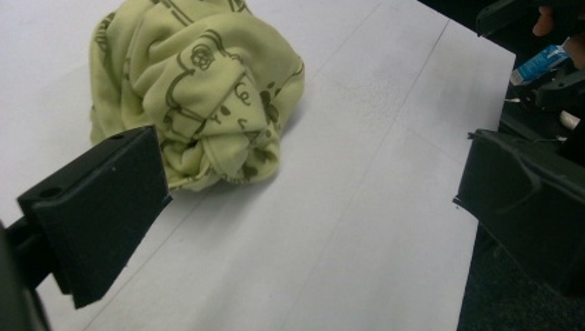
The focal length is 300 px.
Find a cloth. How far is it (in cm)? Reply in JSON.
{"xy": [200, 88], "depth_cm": 15.6}
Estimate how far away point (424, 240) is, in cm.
23.9
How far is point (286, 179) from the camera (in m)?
0.235
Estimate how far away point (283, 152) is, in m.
0.247
